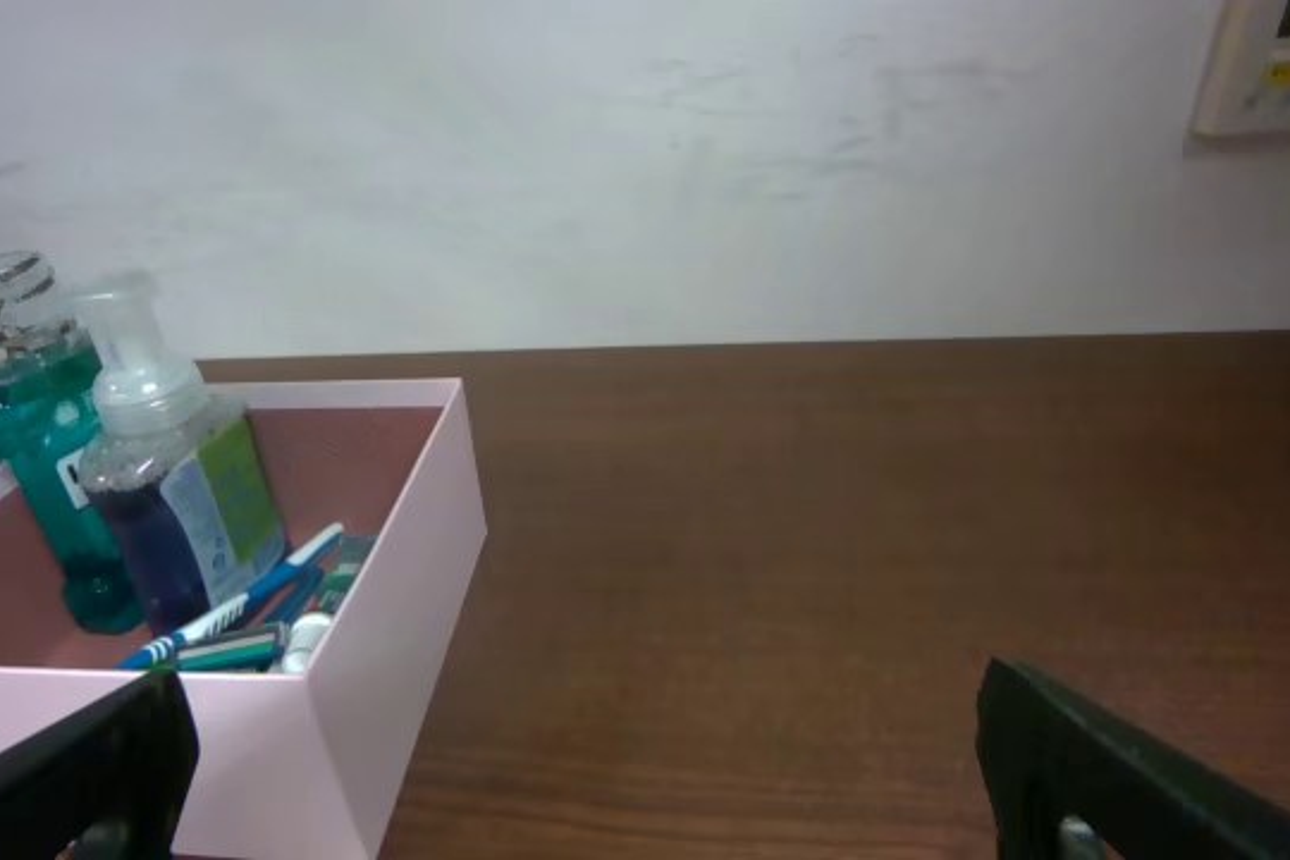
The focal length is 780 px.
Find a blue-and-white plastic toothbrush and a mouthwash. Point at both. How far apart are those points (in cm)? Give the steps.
Blue-and-white plastic toothbrush: pixel (244, 605), depth ≈ 35.6 cm
Mouthwash: pixel (32, 416), depth ≈ 31.7 cm
Difference across the image ≈ 11.3 cm
Depth difference = 35.6 - 31.7 = 3.9 cm
Straight-line distance = √(difference across the image² + depth difference²) = √(11.3² + 3.9²) = 12.0 cm
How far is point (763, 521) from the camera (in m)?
0.408
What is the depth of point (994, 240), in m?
0.554
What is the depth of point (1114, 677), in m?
0.300
